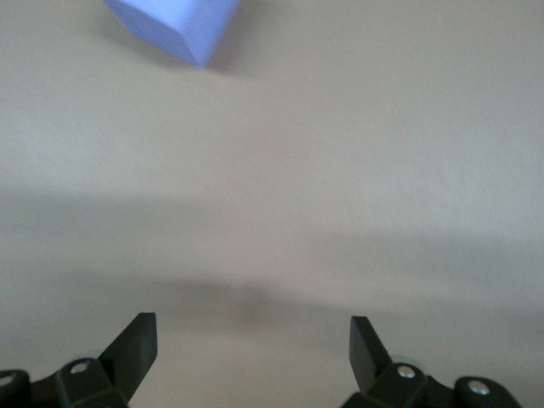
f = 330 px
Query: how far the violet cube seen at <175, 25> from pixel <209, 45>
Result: 47 mm
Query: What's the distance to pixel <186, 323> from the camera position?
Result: 249 mm
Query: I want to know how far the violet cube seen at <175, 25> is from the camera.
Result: 184 mm
